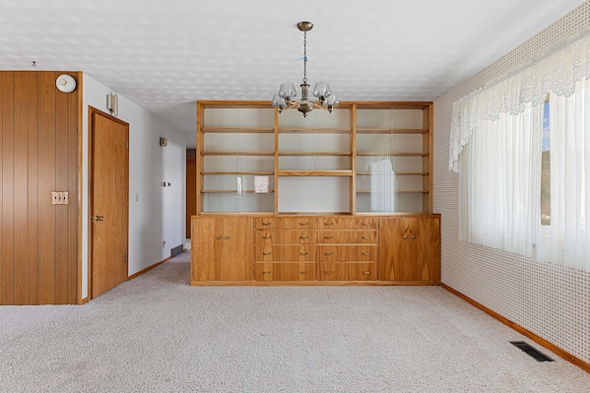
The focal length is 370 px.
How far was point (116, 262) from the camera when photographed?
15.6 ft

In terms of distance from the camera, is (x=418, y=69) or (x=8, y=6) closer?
(x=8, y=6)

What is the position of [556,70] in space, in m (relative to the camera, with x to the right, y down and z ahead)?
(1.86, -0.90, 2.59)

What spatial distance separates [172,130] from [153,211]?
1.69 metres

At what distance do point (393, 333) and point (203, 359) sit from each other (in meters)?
1.56

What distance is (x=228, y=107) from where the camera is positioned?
5230mm

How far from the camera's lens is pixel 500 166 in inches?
134

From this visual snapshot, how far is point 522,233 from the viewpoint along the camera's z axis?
10.0 ft

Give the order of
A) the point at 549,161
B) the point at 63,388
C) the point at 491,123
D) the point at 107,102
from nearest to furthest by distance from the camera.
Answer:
1. the point at 63,388
2. the point at 549,161
3. the point at 491,123
4. the point at 107,102

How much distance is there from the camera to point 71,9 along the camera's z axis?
2.62m

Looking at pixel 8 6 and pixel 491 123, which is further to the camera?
pixel 491 123

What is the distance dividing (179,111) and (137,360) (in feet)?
13.3

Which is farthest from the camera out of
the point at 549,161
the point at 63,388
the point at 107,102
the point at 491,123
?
the point at 107,102

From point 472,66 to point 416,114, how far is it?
4.92 feet

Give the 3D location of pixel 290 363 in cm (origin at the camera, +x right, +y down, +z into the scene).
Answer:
(-3, 115, 251)

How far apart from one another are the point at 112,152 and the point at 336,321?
134 inches

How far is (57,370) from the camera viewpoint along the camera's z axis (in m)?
2.43

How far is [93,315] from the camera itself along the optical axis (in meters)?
3.56

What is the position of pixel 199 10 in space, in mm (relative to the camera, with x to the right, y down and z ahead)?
(-681, -1327, 2622)

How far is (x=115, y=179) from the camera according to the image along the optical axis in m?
4.71

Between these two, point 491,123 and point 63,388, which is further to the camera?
point 491,123

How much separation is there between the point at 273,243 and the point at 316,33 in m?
2.76

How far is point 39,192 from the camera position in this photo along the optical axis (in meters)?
3.90
